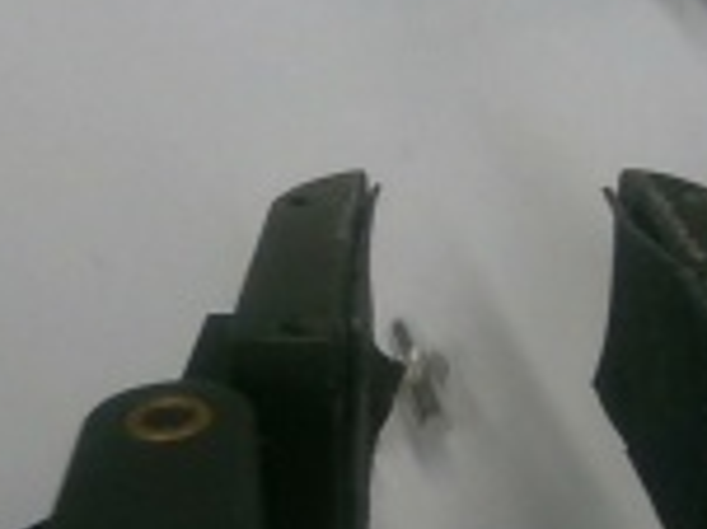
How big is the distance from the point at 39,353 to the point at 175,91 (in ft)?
0.154

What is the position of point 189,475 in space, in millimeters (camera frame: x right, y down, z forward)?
(-11, 14, 70)

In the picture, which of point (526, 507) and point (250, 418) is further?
point (526, 507)

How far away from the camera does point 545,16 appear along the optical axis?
0.161m

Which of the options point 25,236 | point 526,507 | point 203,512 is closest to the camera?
point 203,512

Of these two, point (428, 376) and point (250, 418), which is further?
point (428, 376)

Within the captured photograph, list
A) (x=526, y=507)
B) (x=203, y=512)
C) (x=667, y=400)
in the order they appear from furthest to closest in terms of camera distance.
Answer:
(x=526, y=507) > (x=667, y=400) > (x=203, y=512)

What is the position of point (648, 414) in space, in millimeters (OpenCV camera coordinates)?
(27, 14, 92)

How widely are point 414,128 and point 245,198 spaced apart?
0.028 meters

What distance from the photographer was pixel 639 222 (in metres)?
0.096

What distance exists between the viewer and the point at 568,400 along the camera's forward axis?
0.138 m

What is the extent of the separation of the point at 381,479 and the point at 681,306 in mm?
65

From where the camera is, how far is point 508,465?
136 millimetres

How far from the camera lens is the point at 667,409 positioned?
0.086 m

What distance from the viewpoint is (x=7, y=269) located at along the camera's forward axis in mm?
161

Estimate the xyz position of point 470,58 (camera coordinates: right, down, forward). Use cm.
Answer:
(1.9, -3.2, 16.0)

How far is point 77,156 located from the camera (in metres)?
0.166

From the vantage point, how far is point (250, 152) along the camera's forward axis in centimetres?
16.1

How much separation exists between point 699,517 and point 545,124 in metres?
0.085

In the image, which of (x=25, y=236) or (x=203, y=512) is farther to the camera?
(x=25, y=236)

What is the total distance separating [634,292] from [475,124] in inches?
2.61

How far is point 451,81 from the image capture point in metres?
0.159

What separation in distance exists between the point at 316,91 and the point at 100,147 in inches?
1.40
